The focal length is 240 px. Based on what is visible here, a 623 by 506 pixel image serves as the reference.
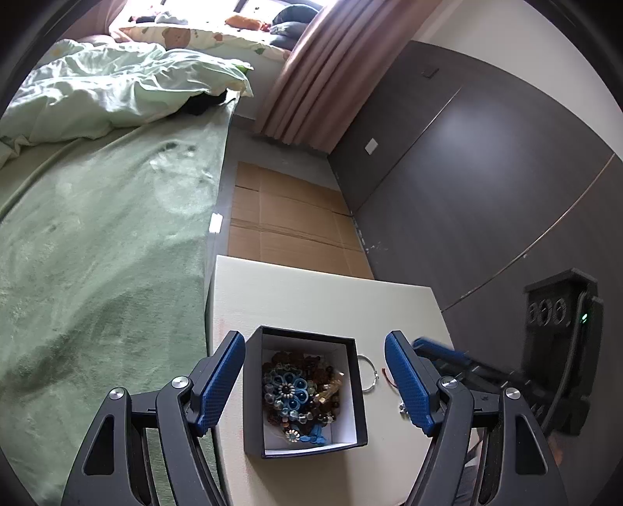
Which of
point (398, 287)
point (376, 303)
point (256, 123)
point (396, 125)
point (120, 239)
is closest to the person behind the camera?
point (120, 239)

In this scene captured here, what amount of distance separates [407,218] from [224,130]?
808 mm

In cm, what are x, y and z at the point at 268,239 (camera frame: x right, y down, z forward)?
(-17.8, -12.8, 95.1)

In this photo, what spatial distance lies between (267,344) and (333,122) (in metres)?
1.567

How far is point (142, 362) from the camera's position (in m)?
0.171

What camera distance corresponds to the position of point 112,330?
6.58 inches

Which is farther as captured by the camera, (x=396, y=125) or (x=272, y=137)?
(x=272, y=137)

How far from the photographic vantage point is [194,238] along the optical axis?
28.4 cm

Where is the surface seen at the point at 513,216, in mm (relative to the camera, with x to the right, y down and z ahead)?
(646, -175, 558)

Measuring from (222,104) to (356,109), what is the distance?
3.607 feet

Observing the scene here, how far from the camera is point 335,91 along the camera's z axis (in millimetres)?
1181

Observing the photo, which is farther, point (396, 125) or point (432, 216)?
point (396, 125)

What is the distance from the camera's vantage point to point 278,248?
3.106 ft

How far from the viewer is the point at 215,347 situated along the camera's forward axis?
0.717 feet

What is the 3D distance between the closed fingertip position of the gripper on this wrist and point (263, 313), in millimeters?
151

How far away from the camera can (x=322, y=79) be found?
1072 mm

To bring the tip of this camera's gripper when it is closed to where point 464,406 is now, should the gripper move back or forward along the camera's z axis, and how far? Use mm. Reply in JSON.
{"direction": "back", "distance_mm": 73}

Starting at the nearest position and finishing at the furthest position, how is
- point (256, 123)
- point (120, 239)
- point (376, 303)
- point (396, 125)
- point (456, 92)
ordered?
point (120, 239) < point (376, 303) < point (456, 92) < point (396, 125) < point (256, 123)

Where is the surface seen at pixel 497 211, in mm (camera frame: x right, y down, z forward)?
(621, -201, 614)

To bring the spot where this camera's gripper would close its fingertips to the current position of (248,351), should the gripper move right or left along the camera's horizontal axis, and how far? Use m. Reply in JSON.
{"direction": "left", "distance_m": 0.061}

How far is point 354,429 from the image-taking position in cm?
19.3

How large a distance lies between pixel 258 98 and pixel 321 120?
0.449 meters

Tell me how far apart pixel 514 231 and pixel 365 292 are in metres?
0.607

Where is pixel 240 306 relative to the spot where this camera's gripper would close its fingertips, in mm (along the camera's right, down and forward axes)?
(-82, 5, 129)

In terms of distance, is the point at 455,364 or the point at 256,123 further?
the point at 256,123

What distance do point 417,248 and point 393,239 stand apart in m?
0.153

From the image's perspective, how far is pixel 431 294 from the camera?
466 mm
